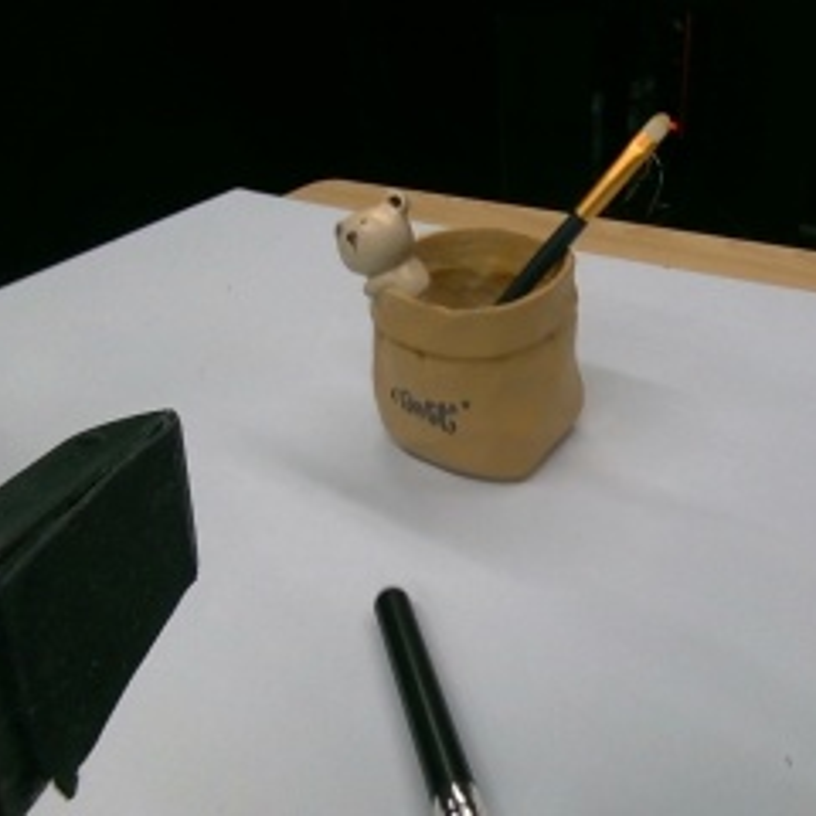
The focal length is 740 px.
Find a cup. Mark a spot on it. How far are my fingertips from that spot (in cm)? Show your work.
Where the fingertips would meet: at (543, 451), depth ~ 11.2 cm
Cup: at (474, 358), depth ~ 25.4 cm
Ahead = object depth - fingertip depth = 25.4 - 11.2 = 14.2 cm
Right of the fingertips ~ -1.2 cm
Down from the fingertips ~ -2.3 cm
Total distance = sqrt(ahead**2 + right**2 + down**2) = sqrt(14.2**2 + (-1.2)**2 + (-2.3)**2) = 14.4 cm
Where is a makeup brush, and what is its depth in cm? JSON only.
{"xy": [569, 232], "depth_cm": 26.6}
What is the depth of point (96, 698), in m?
0.064
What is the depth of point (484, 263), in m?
0.304
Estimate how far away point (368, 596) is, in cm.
24.7
